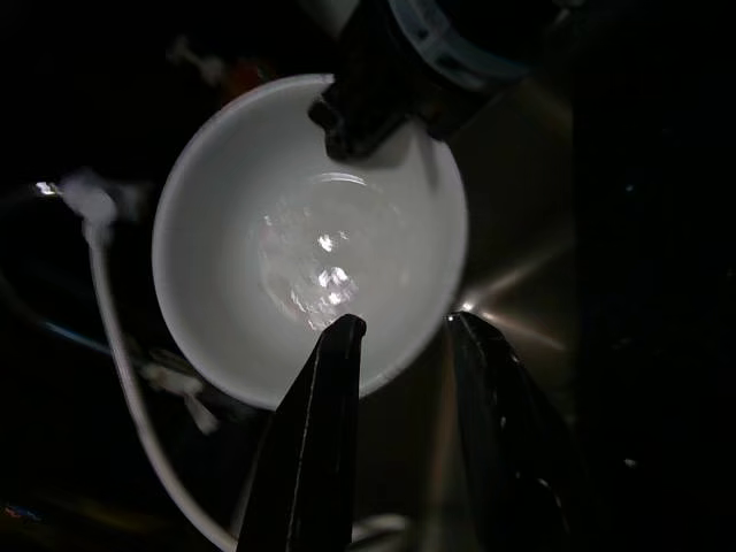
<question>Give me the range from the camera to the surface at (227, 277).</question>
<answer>Maybe 21.7 cm.</answer>
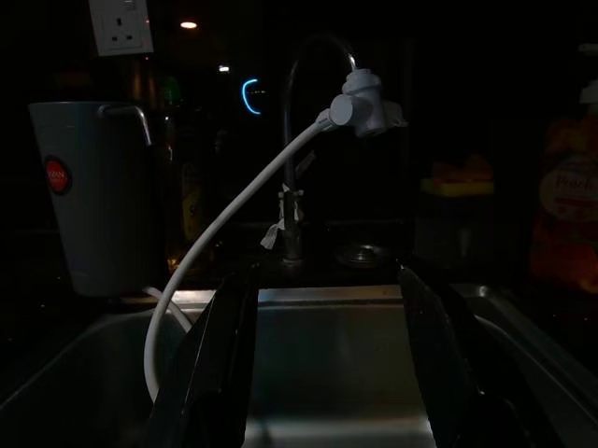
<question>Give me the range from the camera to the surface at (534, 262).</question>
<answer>Maybe 47.3 cm.</answer>
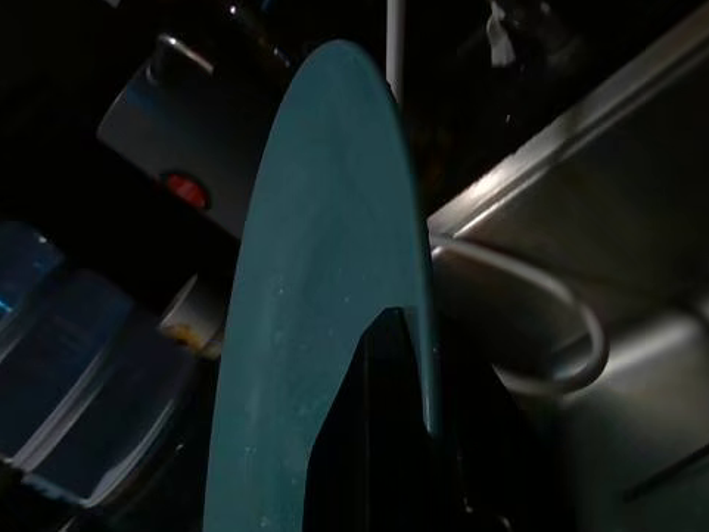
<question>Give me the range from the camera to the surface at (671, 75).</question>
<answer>Maybe 37.1 cm.</answer>
